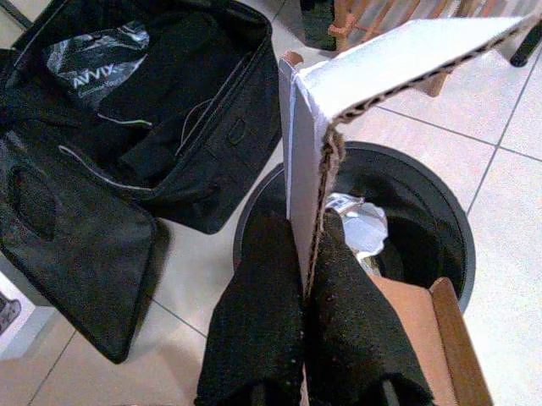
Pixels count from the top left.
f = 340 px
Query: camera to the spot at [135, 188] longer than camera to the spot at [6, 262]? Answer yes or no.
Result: no
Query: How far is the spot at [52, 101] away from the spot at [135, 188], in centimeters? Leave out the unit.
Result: 31.5
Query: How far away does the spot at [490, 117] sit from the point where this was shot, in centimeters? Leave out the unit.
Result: 60.9
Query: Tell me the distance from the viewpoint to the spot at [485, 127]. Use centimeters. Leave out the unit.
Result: 60.7
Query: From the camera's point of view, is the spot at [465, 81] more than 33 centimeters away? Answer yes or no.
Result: yes
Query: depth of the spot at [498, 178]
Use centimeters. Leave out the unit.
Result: 57.6
